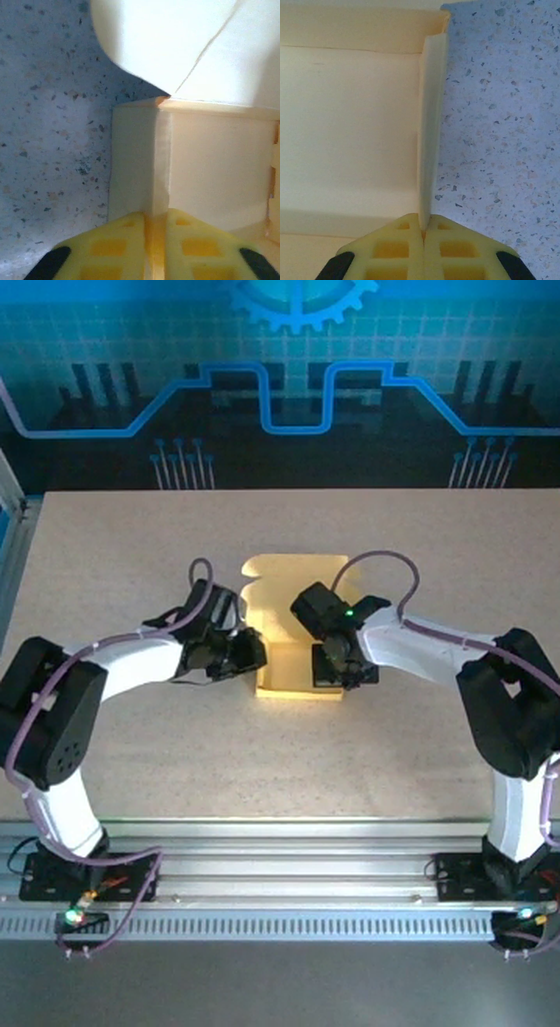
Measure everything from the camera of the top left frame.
| which farther the spot at pixel (32,251) or the thin upright wall located at (159,163) | The spot at pixel (32,251) |
| range to the box located at (220,175) | 15 cm |
| the spot at pixel (219,174) distance to camera | 15 cm |
| more remote of the spot at pixel (205,185) and the spot at pixel (31,54) | The spot at pixel (205,185) |
| the box located at (220,175) ↔ the thin upright wall located at (159,163) distance | 9 cm |
| the spot at pixel (13,256) camera range | 10 cm |
| distance from camera to the spot at pixel (0,122) | 9 cm |
